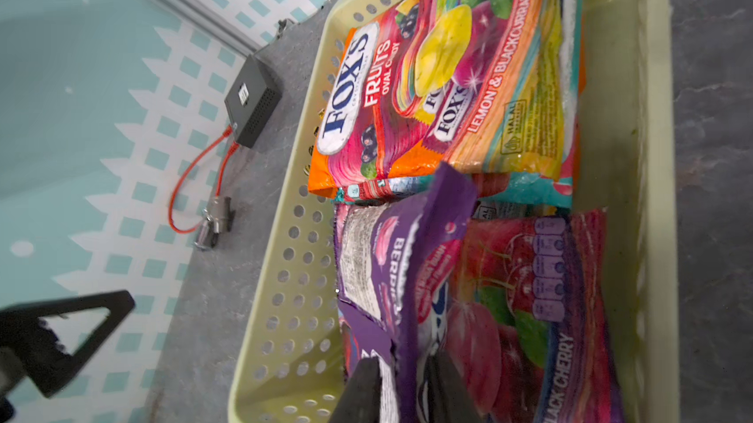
| fingers to the teal-edged bag at column 518, row 190 forward along the approach axis (inches) | 2.2 |
| lateral gap from the fingertips to the teal-edged bag at column 518, row 190 (inches; use signs: + is right) | 1.9 |
| required vertical fingertip shift to the teal-edged bag at column 518, row 190, wrist frame (inches; count down as positive) | -1.5 |
